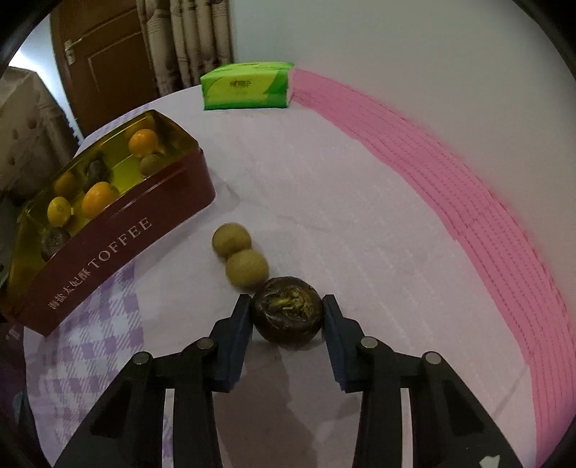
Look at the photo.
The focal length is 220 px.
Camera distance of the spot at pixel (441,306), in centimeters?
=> Somewhere near 12 cm.
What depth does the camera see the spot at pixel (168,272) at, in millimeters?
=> Approximately 138 mm.
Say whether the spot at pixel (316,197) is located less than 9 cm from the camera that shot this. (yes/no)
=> no
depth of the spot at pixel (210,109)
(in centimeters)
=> About 29 cm from the camera.
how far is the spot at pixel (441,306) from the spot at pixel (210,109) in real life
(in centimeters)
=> About 38 cm, straight-line.
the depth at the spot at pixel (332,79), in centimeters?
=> Approximately 39 cm.
